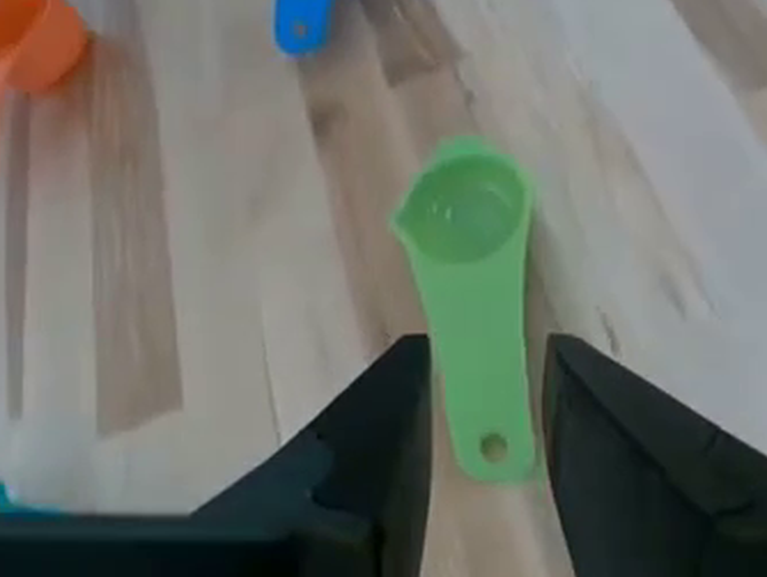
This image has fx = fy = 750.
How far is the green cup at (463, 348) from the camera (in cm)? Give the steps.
Actual size: about 12.9 cm
Edges: (463, 139), (463, 470)
Apparent size = 470 - 139 = 331 px
Distance from the camera = focal length * actual size / apparent size = 750 * 12.9 / 331 = 29.2 cm
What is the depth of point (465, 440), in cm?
26.5
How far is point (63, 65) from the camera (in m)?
0.454
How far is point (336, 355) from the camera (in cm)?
30.9
